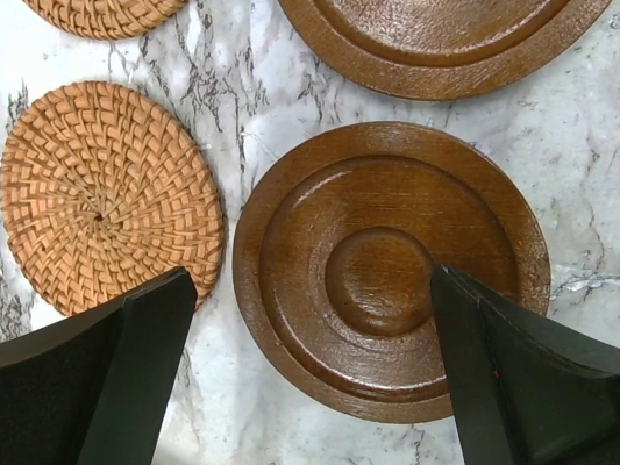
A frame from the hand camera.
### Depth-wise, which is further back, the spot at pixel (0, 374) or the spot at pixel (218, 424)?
the spot at pixel (218, 424)

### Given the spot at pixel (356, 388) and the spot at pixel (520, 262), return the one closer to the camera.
the spot at pixel (520, 262)

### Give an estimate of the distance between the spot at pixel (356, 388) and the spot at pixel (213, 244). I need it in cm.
7.7 centimetres

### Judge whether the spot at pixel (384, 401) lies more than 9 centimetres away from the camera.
yes

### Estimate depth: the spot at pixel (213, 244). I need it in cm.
17.8 centimetres

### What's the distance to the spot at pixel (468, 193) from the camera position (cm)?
14.3 centimetres

